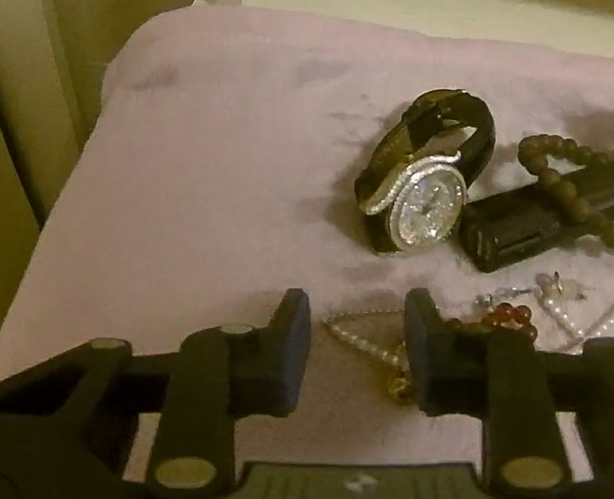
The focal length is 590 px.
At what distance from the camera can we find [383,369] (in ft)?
0.524

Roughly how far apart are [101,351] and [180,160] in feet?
0.393

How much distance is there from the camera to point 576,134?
22.2 centimetres

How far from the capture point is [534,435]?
0.069 metres

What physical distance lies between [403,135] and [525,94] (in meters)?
0.074

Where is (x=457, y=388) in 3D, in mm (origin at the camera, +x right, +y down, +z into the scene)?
(24, 23, 93)

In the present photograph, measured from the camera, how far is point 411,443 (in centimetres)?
14.7

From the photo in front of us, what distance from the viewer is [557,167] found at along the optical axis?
7.95 inches

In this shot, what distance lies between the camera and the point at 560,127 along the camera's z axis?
224mm

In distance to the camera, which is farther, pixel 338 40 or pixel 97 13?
pixel 97 13

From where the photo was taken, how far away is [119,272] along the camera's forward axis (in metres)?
0.175

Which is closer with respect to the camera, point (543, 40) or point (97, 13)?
point (543, 40)

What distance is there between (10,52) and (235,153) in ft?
0.873

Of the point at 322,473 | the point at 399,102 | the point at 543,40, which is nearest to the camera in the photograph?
the point at 322,473

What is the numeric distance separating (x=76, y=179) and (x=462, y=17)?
8.17 inches

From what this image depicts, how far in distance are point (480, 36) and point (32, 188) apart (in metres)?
0.398

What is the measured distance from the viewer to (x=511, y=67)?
247mm

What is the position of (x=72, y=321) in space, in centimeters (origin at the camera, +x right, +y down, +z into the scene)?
(-6.8, 2.3, 16.4)

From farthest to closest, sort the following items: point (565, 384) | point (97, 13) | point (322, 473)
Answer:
point (97, 13) > point (565, 384) > point (322, 473)

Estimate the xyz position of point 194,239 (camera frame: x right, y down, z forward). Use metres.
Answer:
(-0.035, -0.003, 0.184)

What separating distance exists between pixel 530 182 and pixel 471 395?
113mm

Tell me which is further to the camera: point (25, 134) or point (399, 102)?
point (25, 134)

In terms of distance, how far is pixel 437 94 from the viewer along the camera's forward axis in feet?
0.689
